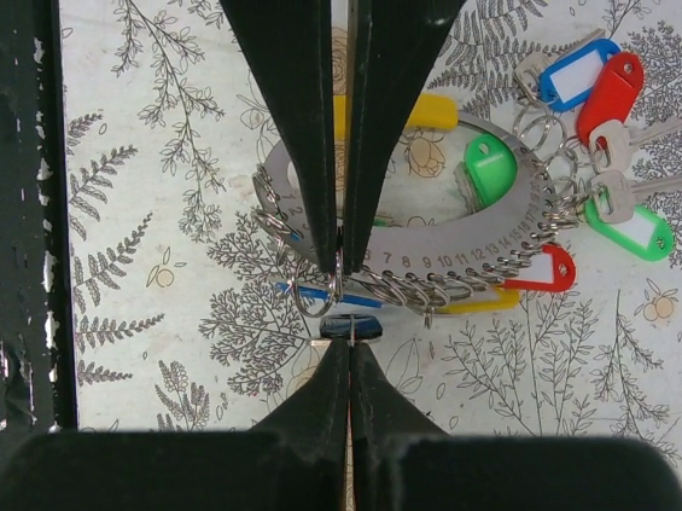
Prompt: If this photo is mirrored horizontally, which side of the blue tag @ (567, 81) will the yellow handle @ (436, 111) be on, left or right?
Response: right

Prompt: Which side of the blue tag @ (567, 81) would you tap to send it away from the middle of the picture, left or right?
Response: left

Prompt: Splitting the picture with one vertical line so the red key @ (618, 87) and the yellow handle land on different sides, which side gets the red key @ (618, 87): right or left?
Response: right

